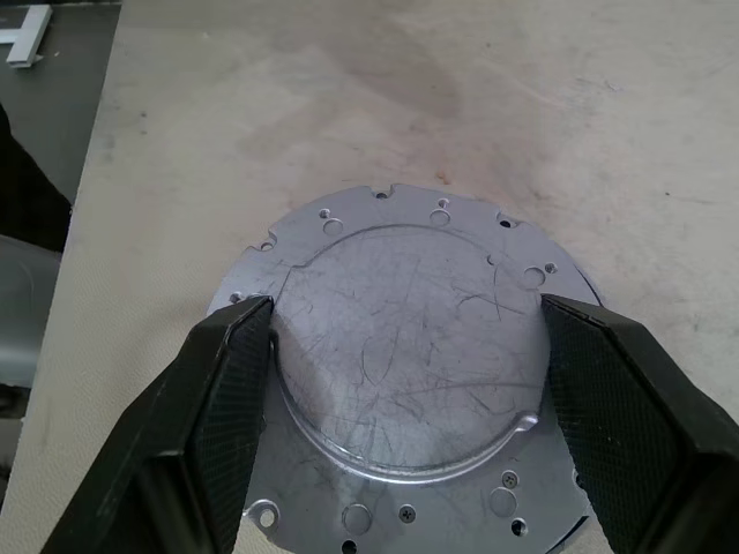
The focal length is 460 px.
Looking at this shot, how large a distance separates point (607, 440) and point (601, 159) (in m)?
0.134

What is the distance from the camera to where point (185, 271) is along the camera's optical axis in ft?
0.481

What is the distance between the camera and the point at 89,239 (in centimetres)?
15.2

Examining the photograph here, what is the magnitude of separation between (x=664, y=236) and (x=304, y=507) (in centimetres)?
14.7

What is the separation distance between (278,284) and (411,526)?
5.7 centimetres

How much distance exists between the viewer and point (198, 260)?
149 mm

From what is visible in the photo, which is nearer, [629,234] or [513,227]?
[513,227]

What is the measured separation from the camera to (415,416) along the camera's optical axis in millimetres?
89

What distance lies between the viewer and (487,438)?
0.087m

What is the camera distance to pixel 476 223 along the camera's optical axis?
0.374ft

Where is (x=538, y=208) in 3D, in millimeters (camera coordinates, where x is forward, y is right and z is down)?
(162, 62, -25)

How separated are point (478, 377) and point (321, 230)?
5.1 centimetres

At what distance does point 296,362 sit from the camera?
9.5cm

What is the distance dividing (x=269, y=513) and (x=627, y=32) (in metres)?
0.250

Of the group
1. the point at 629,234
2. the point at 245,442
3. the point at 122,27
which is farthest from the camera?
the point at 122,27

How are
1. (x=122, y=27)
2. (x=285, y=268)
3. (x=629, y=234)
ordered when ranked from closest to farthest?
(x=285, y=268), (x=629, y=234), (x=122, y=27)

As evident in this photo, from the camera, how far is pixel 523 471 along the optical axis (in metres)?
0.086

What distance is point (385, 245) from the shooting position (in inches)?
4.31

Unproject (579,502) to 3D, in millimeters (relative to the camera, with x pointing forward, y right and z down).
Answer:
(85, 40, 43)

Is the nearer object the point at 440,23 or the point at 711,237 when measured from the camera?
the point at 711,237

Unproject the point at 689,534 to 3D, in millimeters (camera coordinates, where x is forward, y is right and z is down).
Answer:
(60, 43, 34)

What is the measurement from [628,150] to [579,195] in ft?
0.112

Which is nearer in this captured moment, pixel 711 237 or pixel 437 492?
pixel 437 492
